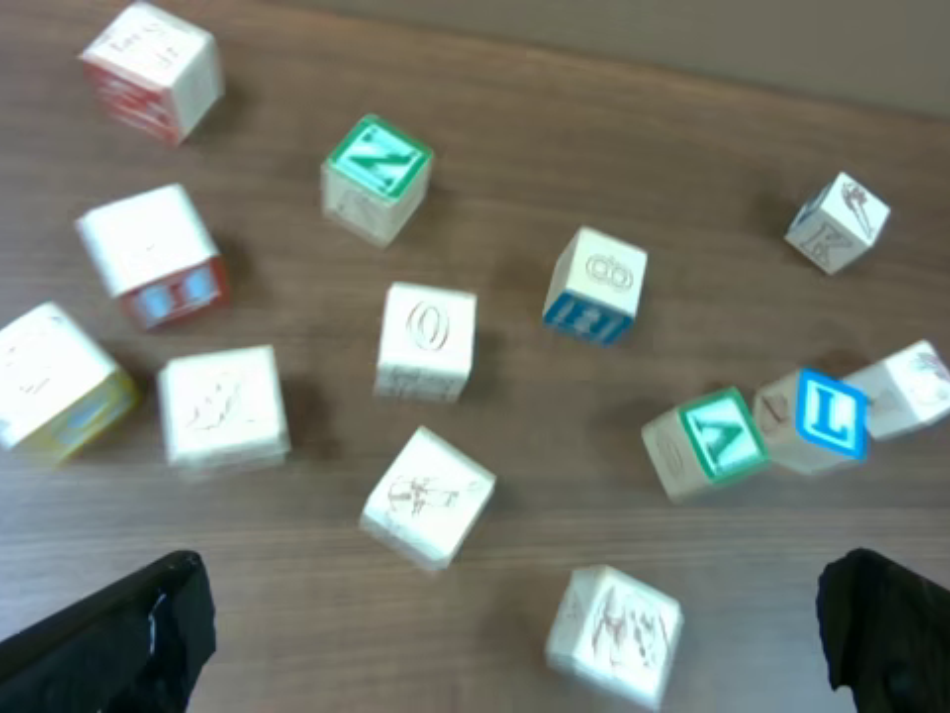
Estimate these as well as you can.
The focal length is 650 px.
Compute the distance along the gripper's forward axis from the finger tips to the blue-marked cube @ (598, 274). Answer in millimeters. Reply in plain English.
The along-axis distance from the fingertips to the blue-marked cube @ (598, 274) works out to 163 mm.
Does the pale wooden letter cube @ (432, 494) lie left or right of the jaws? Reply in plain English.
In this image, the pale wooden letter cube @ (432, 494) sits on the gripper's left.
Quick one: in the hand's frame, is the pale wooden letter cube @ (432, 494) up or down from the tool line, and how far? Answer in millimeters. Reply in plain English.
The gripper's vertical error to the pale wooden letter cube @ (432, 494), expressed in its own frame, is 52 mm down.
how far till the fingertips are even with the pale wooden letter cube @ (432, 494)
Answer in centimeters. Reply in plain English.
In the pointing direction, the distance still to close between the jaws and the pale wooden letter cube @ (432, 494) is 8.8 cm.
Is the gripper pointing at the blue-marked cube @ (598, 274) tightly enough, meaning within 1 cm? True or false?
False
